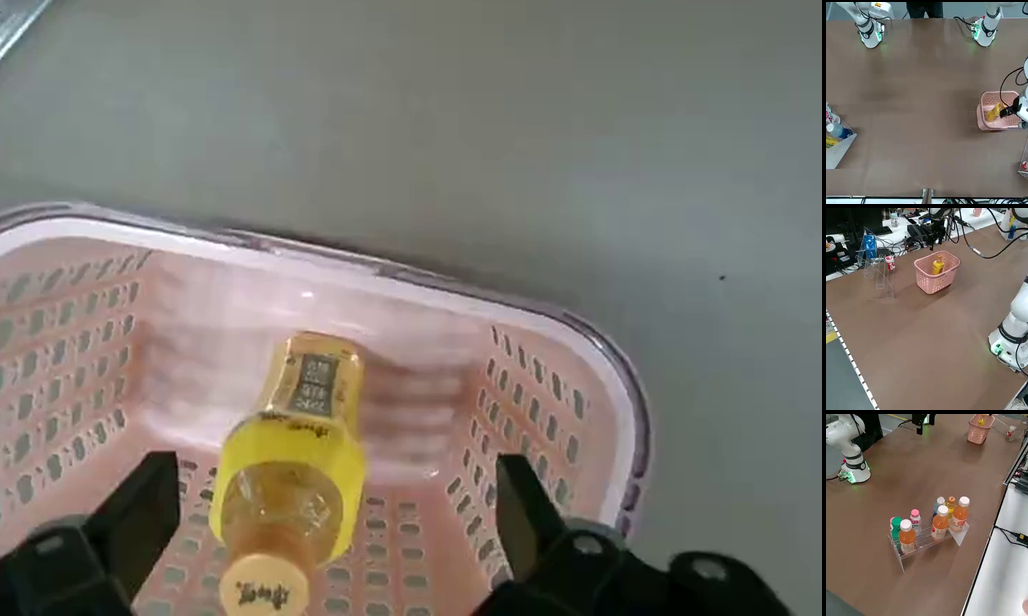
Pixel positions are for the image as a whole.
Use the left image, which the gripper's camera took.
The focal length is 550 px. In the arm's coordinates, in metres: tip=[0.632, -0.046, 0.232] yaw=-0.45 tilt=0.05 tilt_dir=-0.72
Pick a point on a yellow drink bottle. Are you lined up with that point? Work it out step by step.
Yellow drink bottle: at (286, 466)
Spot straight below the gripper: (347, 310)
Offset right in the image ≈ -0.023 m
Offset up in the image ≈ -0.028 m
Image right, in the arm's axes = (cos(yaw), sin(yaw)) = (cos(-0.45), sin(-0.45)) = (0.900, -0.435)
Image up, in the arm's axes = (-sin(yaw), cos(yaw)) = (0.435, 0.900)
Move = offset right * image right + offset up * image up = -0.023 * (0.900, -0.435) + (-0.028) * (0.435, 0.900) = (-0.033, -0.015) m
Target = tip + move = (0.632, -0.046) + (-0.033, -0.015) = (0.599, -0.061) m
Distance to move = sqrt((-0.033)^2 + (-0.015)^2) = 0.036 m
Lined up (within 0.02 m)? 0.036 >= 0.02, so no
